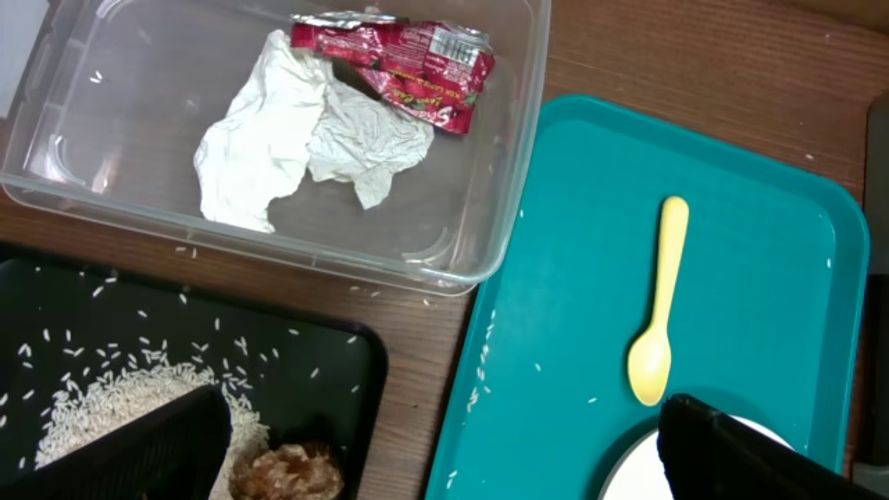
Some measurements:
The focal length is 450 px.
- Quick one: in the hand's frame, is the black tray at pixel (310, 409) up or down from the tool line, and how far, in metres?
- 0.156 metres down
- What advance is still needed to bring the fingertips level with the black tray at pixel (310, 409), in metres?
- 0.154 metres
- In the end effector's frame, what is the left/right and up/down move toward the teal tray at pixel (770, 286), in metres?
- 0.265 metres to the right, 0.114 metres down
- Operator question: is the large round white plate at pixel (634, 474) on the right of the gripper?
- Yes
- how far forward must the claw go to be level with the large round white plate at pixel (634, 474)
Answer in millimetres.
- 144 millimetres
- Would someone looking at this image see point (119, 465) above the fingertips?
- No
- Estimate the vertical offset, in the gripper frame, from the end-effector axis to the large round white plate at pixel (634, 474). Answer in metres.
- 0.208 metres down
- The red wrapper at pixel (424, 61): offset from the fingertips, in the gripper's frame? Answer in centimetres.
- 1.5 centimetres to the left, 5.3 centimetres up, 27.1 centimetres forward
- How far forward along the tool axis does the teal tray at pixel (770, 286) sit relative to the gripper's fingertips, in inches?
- 9.6 inches
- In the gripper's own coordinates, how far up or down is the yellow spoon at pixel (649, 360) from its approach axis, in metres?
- 0.144 metres down
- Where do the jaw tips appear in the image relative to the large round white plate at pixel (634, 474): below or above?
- Above
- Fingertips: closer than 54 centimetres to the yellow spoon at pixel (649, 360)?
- Yes
